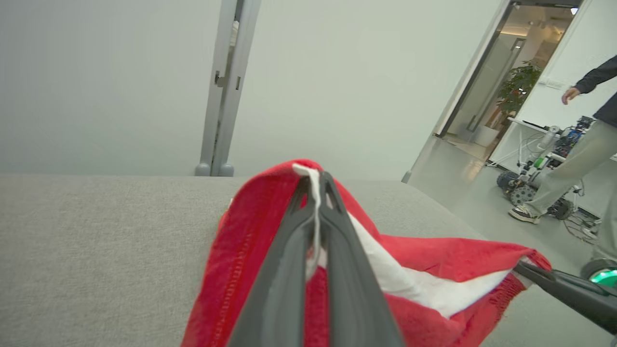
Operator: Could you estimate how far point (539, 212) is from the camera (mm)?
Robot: About 2172 millimetres
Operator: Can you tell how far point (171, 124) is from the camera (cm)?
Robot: About 59.5 centimetres
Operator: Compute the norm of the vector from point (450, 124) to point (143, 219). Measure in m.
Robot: About 4.770 metres
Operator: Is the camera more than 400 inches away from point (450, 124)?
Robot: No
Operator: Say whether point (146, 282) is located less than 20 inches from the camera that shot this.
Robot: Yes
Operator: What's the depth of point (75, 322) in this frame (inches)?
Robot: About 6.9 inches
